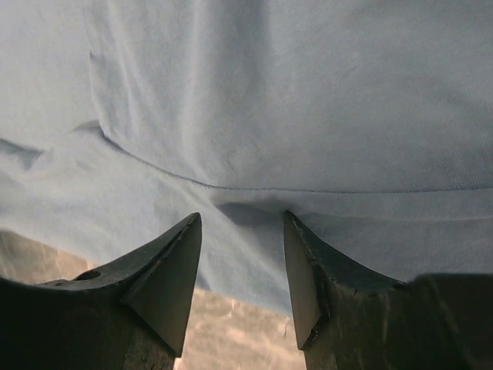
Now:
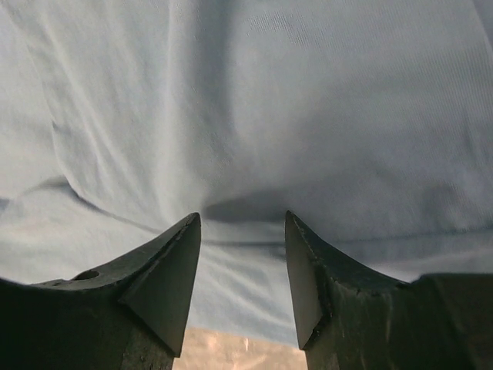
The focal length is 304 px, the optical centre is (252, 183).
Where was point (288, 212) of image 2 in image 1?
on the gripper
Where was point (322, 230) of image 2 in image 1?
hidden
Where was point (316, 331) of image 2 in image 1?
on the gripper
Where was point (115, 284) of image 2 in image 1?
on the gripper
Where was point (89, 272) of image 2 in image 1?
on the gripper
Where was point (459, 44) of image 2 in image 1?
out of view
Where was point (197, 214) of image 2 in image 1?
on the gripper
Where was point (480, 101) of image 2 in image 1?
out of view
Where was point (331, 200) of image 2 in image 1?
hidden
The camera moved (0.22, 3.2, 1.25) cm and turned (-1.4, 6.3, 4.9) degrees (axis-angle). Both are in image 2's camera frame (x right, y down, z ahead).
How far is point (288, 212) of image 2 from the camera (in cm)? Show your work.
Match in image 1: it moves with the camera, so can't triangulate
Estimated depth ~ 14.5 cm
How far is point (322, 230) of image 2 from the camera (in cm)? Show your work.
Match in image 1: hidden, so can't triangulate
Estimated depth ~ 14.5 cm
